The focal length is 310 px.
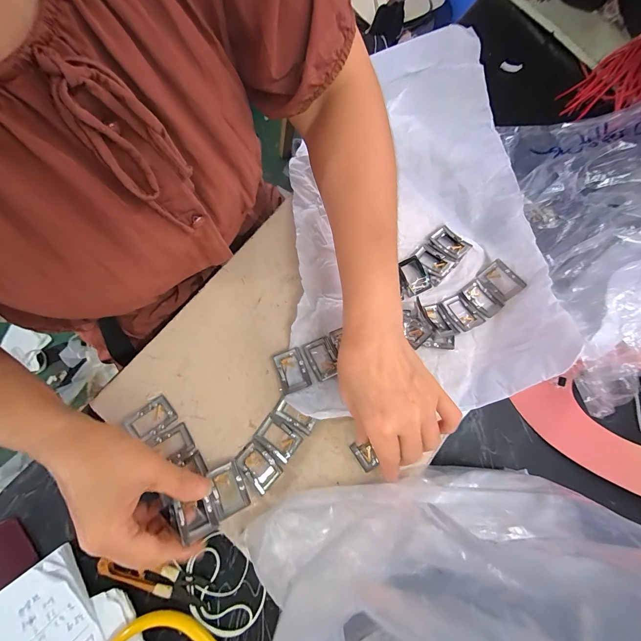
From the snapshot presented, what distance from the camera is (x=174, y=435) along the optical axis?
0.987 ft

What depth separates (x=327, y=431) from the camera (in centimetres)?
30.9

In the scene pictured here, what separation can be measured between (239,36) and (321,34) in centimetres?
5.6

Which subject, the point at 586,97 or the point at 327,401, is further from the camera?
the point at 586,97

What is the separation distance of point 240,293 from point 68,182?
0.187m

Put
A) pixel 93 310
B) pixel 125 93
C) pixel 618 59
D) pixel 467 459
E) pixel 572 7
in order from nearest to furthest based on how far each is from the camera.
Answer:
pixel 125 93 → pixel 93 310 → pixel 467 459 → pixel 618 59 → pixel 572 7

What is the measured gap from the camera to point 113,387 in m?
0.314

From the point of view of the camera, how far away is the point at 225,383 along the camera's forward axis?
1.038 feet

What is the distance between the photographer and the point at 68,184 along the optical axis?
0.168 m

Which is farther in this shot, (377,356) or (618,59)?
(618,59)

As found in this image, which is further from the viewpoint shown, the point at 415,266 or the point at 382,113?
the point at 415,266

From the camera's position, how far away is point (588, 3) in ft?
1.530

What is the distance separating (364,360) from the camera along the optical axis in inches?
9.60

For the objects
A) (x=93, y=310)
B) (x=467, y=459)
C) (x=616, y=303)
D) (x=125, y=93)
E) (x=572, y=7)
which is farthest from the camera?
(x=572, y=7)

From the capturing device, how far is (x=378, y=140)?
0.254m

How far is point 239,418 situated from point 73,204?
21.9cm

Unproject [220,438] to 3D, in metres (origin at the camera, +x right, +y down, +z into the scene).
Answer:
(-0.096, 0.114, 0.302)

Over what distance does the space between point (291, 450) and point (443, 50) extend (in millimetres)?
569

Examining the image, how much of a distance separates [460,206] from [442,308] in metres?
0.145

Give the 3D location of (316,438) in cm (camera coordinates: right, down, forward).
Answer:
(-0.4, 11.6, 30.8)

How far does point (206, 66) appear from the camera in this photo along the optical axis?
19.7cm

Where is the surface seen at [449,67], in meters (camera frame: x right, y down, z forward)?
(0.185, -0.365, 0.435)

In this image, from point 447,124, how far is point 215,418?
493 mm
